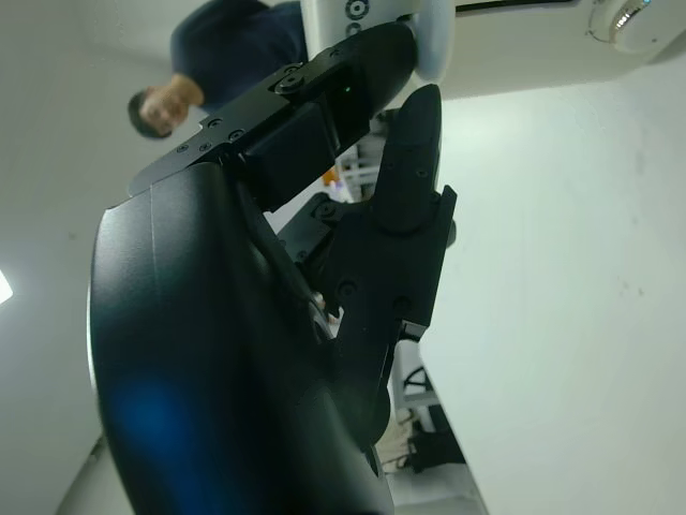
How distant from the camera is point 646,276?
173mm

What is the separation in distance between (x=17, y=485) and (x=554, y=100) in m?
3.439

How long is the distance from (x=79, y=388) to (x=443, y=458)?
253.6 cm

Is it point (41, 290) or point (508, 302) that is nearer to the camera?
point (508, 302)

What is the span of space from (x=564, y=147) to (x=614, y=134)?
0.039 m

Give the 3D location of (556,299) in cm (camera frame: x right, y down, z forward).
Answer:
(17.7, 4.0, 25.3)

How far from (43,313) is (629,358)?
2935 mm

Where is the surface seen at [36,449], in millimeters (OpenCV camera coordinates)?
(-2067, 1385, 2129)

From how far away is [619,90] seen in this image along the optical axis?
0.524 ft

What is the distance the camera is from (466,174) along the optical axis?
35.2 cm

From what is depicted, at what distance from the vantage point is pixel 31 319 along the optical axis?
6.869ft

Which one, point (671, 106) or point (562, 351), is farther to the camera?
point (562, 351)

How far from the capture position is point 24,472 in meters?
2.088

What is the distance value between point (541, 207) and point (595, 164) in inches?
2.36

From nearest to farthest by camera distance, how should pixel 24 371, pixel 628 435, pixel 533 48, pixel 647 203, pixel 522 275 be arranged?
1. pixel 533 48
2. pixel 647 203
3. pixel 628 435
4. pixel 522 275
5. pixel 24 371

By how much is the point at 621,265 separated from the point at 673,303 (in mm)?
33

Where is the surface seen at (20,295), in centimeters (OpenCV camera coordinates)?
(-206.7, 30.5, 205.6)

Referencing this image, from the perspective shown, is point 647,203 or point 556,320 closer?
point 647,203

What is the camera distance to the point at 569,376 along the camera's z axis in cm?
25.7

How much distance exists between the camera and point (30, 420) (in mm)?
2106

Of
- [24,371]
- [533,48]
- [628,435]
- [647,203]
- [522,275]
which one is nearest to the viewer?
[533,48]

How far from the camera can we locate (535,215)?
254 millimetres

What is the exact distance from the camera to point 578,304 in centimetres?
23.1
